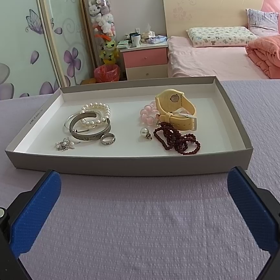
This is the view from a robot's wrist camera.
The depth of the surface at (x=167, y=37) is 74.9 inches.
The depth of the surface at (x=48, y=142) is 12.1 inches.
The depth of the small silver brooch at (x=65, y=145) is 11.4 inches.
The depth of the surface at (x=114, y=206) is 8.2 inches.
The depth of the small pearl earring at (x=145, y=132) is 11.5 inches.
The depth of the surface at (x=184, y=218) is 7.2 inches.
